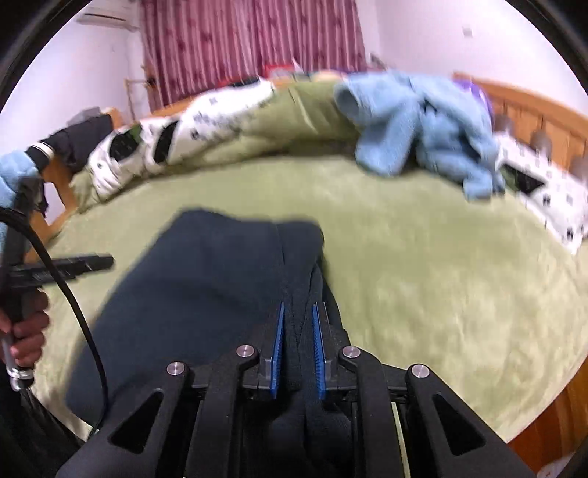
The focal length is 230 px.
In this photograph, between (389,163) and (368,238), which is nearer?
(368,238)

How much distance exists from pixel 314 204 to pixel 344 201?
0.187 feet

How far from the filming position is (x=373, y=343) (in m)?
0.198

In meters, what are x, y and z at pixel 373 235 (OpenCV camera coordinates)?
(0.112, -0.022, 0.324)

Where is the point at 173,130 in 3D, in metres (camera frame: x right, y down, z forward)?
(-0.407, -0.391, 0.580)

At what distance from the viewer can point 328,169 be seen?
1.775ft

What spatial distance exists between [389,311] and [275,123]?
0.556 m

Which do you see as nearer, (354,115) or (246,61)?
(354,115)

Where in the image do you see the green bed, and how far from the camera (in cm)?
[423,276], 25.2 cm

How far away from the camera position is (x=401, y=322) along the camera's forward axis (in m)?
0.210

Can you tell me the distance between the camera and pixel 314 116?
531 millimetres

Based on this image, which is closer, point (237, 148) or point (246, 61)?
point (237, 148)

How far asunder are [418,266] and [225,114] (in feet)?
2.098

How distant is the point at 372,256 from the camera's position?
0.290m

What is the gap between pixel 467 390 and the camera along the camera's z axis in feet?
0.454

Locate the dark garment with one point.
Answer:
(206,279)

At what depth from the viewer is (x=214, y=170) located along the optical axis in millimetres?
637

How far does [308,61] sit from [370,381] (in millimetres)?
2554

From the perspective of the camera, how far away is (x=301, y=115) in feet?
1.761
